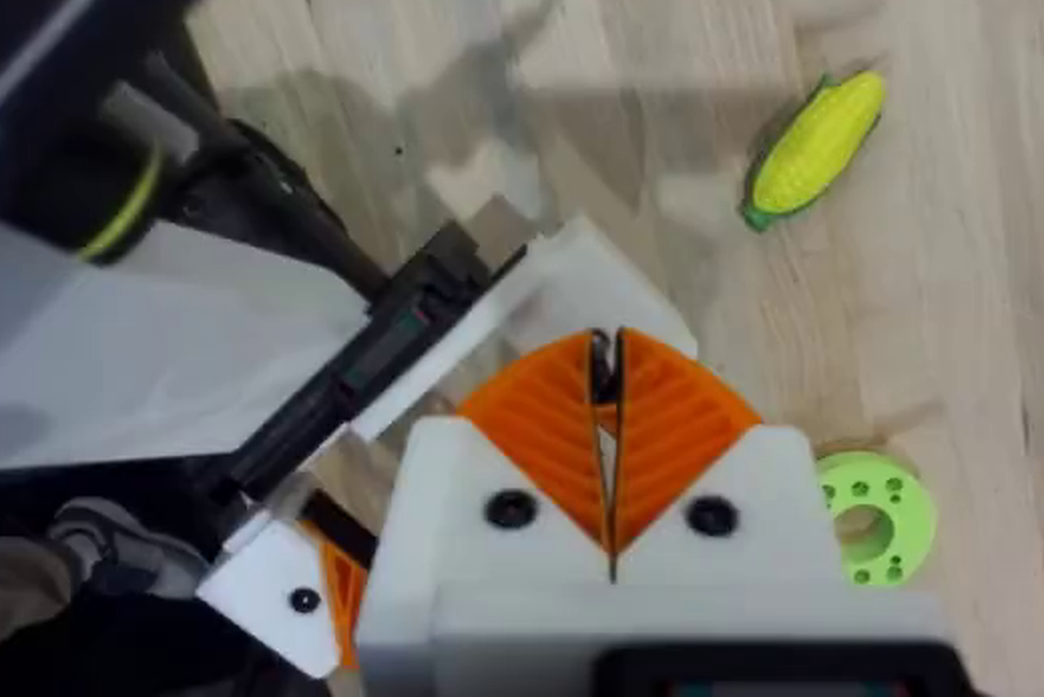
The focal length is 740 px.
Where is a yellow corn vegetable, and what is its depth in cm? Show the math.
Location: (814, 147)
Edge pixels: (751, 226), (875, 73)
Apparent size = √((875 − 751)² + (226 − 73)²) = 197 px
Actual size ≈ 9.4 cm
Depth = focal length × actual size / apparent size = 740 × 9.4 / 197 = 35.3 cm
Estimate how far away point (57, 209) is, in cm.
9.3
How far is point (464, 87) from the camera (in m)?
0.370
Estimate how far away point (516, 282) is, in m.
0.201
